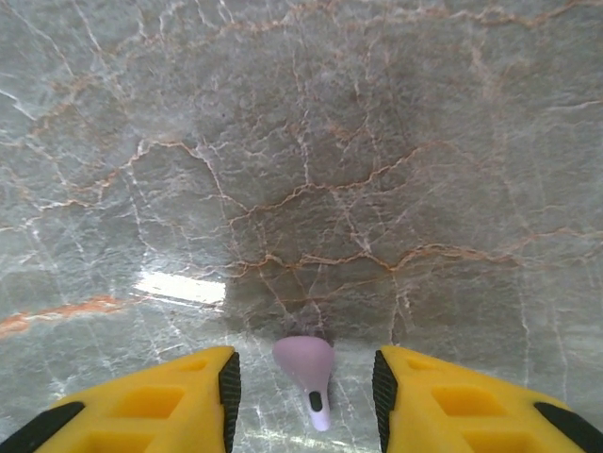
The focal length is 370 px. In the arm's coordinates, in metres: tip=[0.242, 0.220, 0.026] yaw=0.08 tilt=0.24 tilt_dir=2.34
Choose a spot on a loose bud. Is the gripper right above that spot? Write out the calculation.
Loose bud: pixel (303, 363)
Where the gripper would land: (310, 345)
Gap right in the picture ≈ -0.001 m
Gap up in the picture ≈ -0.004 m
Picture right, in the arm's axes = (cos(yaw), sin(yaw)) = (cos(0.08), sin(0.08)) = (0.997, 0.080)
Picture up, in the arm's axes = (-sin(yaw), cos(yaw)) = (-0.080, 0.997)
Move = gap right × picture right + gap up × picture up = -0.001 × (0.997, 0.080) + (-0.004) × (-0.080, 0.997) = (-0.001, -0.004) m
New position = tip + move = (0.242, 0.220) + (-0.001, -0.004) = (0.241, 0.216) m
Length of the move = √((-0.001)² + (-0.004)²) = 0.004 m
Lined up (within 0.02 m)? 0.004 < 0.02, so yes
